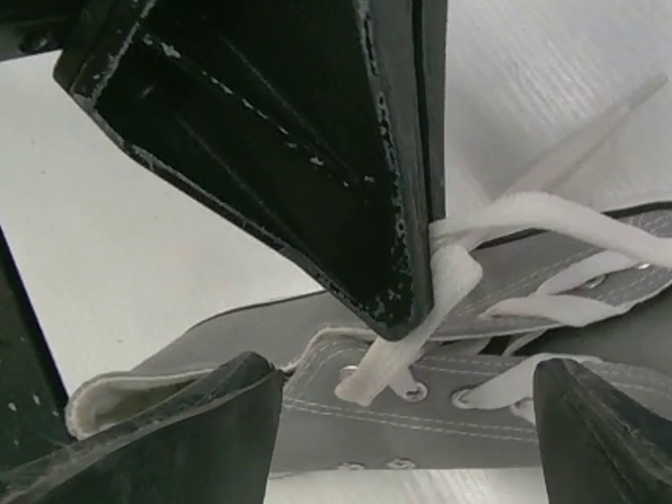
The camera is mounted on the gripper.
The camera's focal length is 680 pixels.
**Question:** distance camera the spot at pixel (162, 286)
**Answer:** 31.2 centimeters

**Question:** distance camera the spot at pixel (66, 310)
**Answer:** 33.3 centimeters

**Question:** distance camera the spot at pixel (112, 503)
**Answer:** 7.5 centimeters

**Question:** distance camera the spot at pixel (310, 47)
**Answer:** 12.7 centimeters

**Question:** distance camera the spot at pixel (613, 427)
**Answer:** 9.6 centimeters

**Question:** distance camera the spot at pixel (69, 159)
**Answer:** 34.8 centimeters

